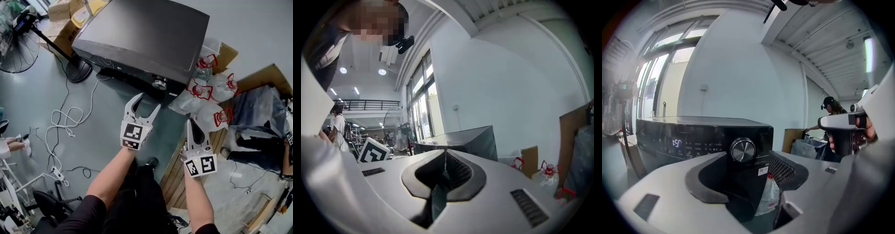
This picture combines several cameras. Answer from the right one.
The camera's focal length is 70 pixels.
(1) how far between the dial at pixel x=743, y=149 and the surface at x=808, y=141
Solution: 161.5 cm
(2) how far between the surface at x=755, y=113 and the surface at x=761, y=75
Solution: 62.2 cm
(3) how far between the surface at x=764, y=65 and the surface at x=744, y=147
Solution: 129.7 cm
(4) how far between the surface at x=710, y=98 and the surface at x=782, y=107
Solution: 112.6 cm
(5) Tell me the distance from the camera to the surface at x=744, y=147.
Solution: 16.6 cm
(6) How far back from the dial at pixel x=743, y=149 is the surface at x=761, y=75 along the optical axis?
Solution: 82.2 cm
